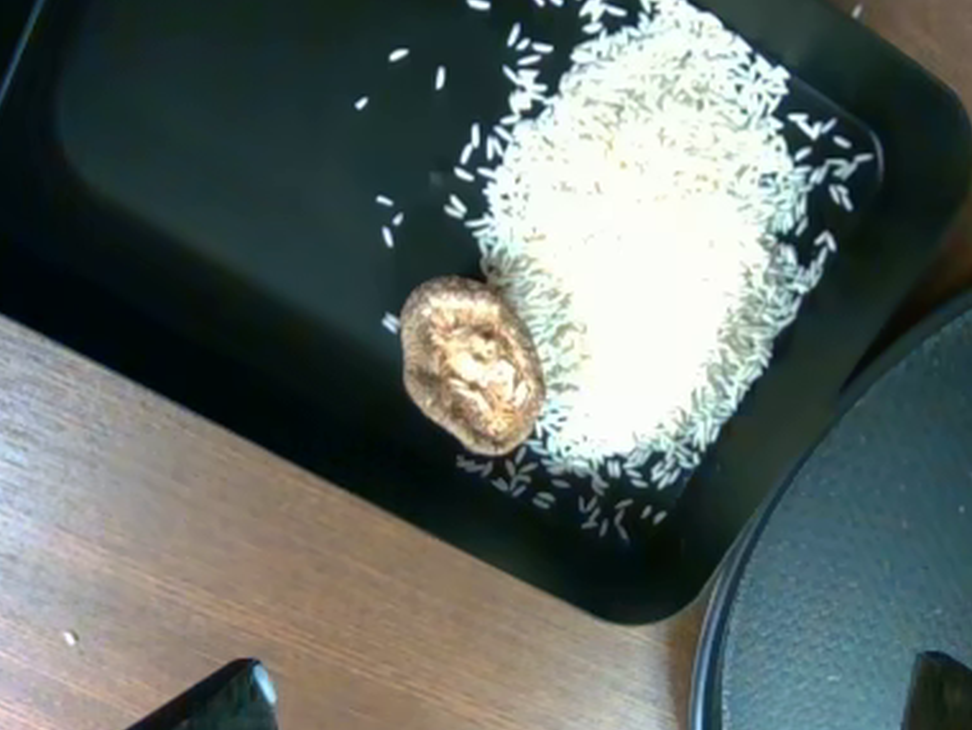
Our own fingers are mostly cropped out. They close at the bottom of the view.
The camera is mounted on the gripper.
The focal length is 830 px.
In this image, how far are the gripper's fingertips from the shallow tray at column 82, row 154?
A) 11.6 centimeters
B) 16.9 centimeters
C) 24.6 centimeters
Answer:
C) 24.6 centimeters
